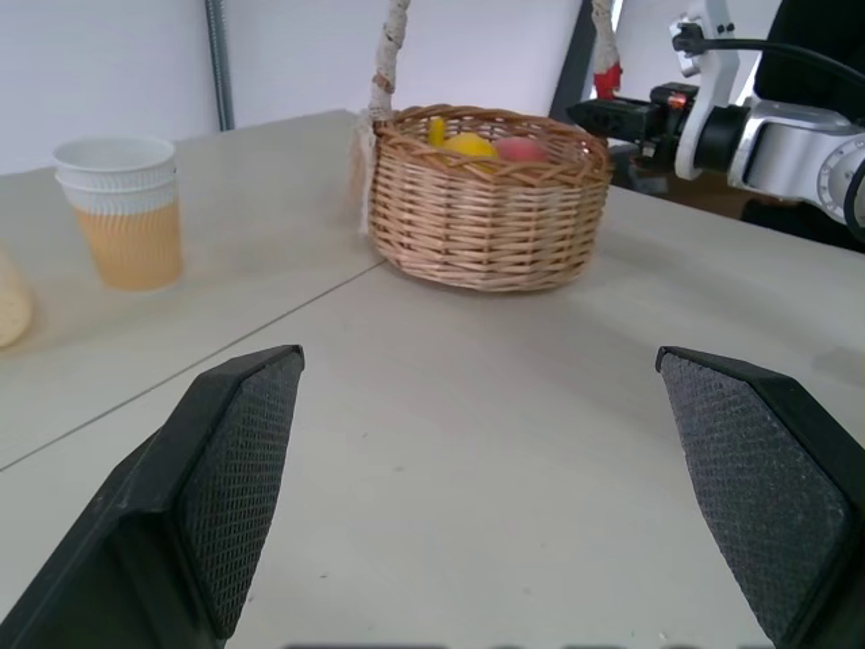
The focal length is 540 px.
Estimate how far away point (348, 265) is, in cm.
46.3
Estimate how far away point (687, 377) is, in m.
0.09
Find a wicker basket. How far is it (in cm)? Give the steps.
Position in the image: (484, 223)
Endpoints: (372, 186), (601, 213)
Apparent size = √((601 − 372)² + (213 − 186)²) = 231 px
Real size ≈ 18.1 cm
Distance from the camera = focal length × real size ÷ apparent size = 540 × 18.1 ÷ 231 = 42.3 cm
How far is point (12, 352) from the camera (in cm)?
32.9
